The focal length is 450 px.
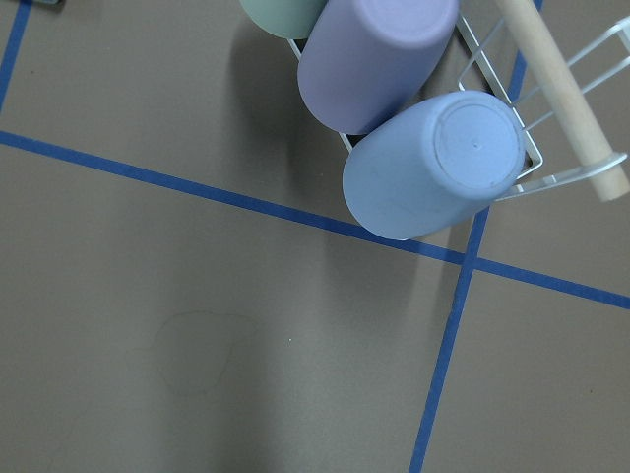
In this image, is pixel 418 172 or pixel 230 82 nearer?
pixel 418 172

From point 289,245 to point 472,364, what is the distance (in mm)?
186

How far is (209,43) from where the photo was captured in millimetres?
370

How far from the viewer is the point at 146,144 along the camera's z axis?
0.367 m

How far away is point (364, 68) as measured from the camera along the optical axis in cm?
23.8

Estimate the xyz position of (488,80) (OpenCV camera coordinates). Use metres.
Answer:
(0.149, -0.133, 0.390)

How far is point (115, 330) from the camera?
1.214ft

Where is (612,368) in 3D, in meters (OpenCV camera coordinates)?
(0.260, 0.116, 0.395)

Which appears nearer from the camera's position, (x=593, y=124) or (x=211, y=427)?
(x=593, y=124)

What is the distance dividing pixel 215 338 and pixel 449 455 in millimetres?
223

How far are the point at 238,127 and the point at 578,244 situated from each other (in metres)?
0.307

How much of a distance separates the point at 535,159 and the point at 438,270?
0.126 m

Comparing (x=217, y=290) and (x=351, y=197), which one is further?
(x=217, y=290)

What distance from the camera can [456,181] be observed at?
0.709 feet

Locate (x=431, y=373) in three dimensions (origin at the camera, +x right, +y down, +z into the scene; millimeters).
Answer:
(99, 118, 387)

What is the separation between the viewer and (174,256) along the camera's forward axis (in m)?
0.371

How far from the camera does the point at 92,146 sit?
0.366 m

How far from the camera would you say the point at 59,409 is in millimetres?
372

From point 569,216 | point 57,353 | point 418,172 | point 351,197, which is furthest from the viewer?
point 569,216

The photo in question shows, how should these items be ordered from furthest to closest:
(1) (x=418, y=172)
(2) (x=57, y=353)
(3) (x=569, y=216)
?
(3) (x=569, y=216) → (2) (x=57, y=353) → (1) (x=418, y=172)

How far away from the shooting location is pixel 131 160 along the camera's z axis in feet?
1.206

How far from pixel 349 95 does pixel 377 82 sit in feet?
0.068

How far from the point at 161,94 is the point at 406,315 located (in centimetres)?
27.3
